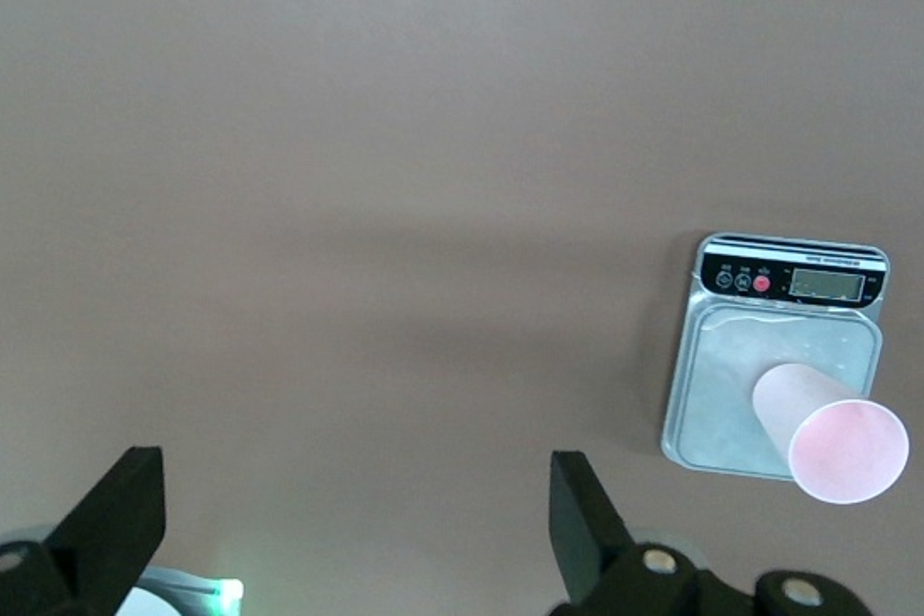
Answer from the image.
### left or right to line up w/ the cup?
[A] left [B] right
B

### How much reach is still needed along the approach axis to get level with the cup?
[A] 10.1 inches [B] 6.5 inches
A

